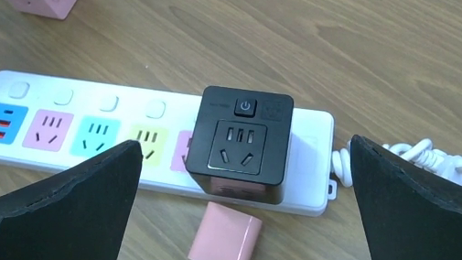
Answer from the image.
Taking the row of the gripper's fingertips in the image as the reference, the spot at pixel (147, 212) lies below it.
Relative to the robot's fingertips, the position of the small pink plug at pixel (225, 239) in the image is lower.
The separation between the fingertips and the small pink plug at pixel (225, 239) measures 5 in.
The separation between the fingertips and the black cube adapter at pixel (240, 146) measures 3 in.
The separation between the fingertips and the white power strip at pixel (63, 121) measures 8 in.
